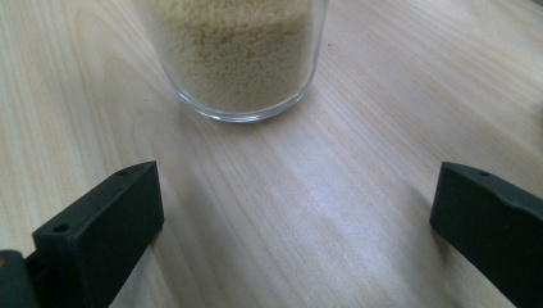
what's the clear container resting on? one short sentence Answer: The clear container is resting on a light wood-grain surface.
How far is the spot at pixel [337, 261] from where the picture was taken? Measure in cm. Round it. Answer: 9 centimetres
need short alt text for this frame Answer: Gripper approaching a clear container of yellowish grains
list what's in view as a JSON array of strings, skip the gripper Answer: ["clear container of pale yellow grains", "light wood-grain tabletop"]
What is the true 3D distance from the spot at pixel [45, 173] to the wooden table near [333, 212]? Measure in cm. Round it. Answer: 10 centimetres
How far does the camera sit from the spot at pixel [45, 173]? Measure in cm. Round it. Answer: 10 centimetres
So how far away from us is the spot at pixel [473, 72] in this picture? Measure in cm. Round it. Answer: 12 centimetres
